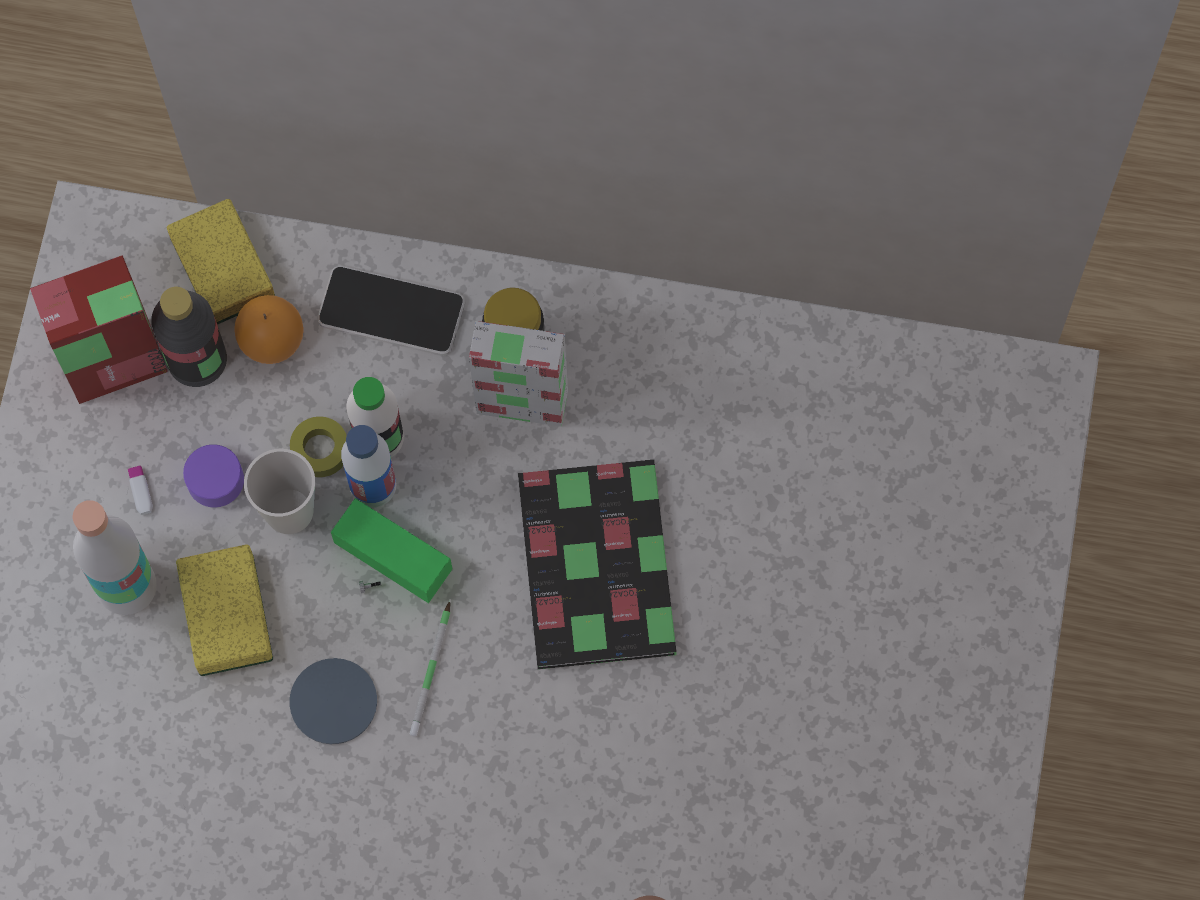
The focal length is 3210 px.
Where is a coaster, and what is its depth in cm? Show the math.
Pixel: (333, 701)
Edge pixels: (290, 701), (376, 701)
Apparent span = 376 - 290 = 86 px
Actual span ≈ 8.4 cm
Depth = focal length * actual span / apparent span = 3210 * 8.4 / 86 = 313.5 cm
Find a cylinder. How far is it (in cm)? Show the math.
Pixel: (213, 475)
Edge pixels: (200, 448), (227, 503)
Apparent span = sqrt((227 - 200)^2 + (503 - 448)^2) = 61 px
Actual span ≈ 6.2 cm
Depth = focal length * actual span / apparent span = 3210 * 6.2 / 61 = 326.3 cm
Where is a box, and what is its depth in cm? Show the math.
Pixel: (519, 373)
Edge pixels: (470, 366), (566, 380)
Apparent span = sqrt((566 - 470)^2 + (380 - 366)^2) = 97 px
Actual span ≈ 9.4 cm
Depth = focal length * actual span / apparent span = 3210 * 9.4 / 97 = 311.1 cm
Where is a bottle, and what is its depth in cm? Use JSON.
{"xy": [376, 411], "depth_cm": 310.9}
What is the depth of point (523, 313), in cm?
316.0
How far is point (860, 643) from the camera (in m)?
3.152
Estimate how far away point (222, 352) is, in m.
3.222
